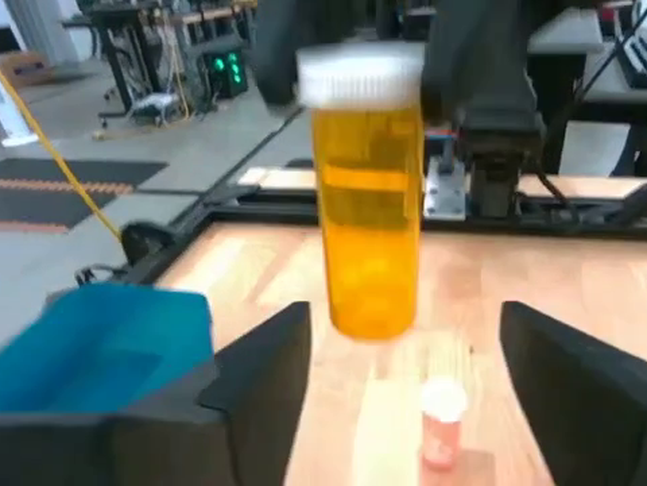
- Can the hand, opened 0.4 inches, get around the small bottle at column 357, row 76? (Y/N)
- N
